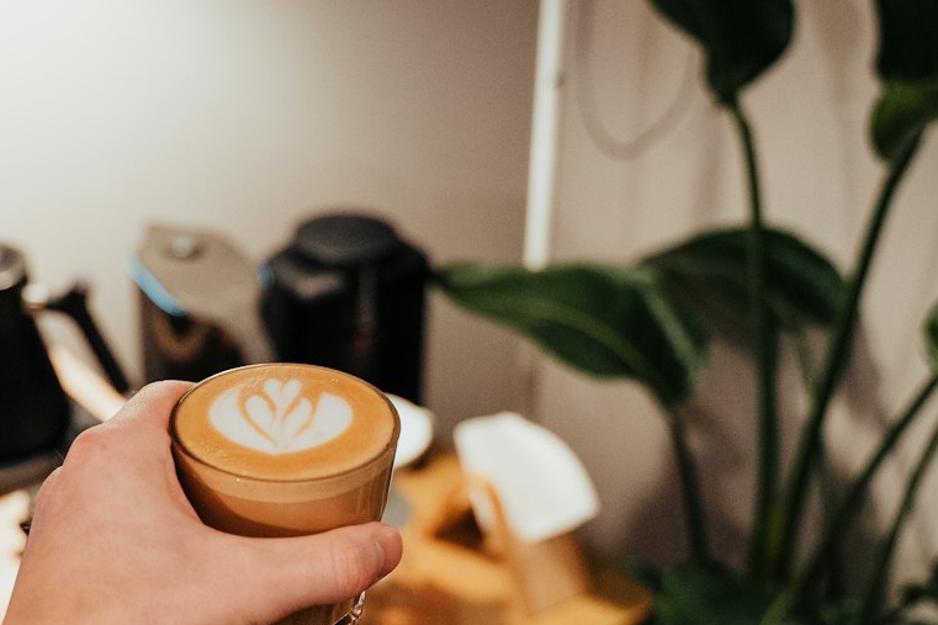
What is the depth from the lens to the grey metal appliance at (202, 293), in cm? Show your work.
Edge pixels: (201, 229), (201, 379)
Actual size parallel to the image plane ≈ 16.6 cm
Apparent size = 379 - 229 = 150 px
Focal length ≈ 1410 px
Depth = focal length * actual size / apparent size = 1410 * 16.6 / 150 = 156.0 cm
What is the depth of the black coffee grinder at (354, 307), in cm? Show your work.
Edge pixels: (375, 216), (376, 387)
Actual size parallel to the image plane ≈ 21.1 cm
Apparent size = sqrt((376 - 375)^2 + (387 - 216)^2) = 171 px
Depth = focal length * actual size / apparent size = 1410 * 21.1 / 171 = 174.0 cm
